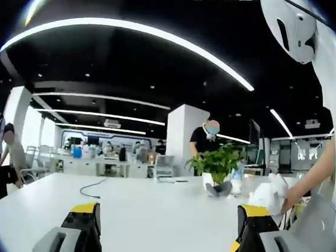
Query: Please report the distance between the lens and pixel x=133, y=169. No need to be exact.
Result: That's 261 centimetres.
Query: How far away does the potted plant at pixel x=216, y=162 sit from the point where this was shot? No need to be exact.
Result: Approximately 71 centimetres.
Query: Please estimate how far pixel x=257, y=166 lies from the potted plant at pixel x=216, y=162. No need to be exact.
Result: Somewhere around 114 centimetres.
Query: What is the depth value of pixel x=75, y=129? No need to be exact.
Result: 403 centimetres or so.
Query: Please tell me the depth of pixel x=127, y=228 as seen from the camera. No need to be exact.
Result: I'd estimate 27 centimetres.
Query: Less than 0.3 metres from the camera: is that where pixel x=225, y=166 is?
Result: nope
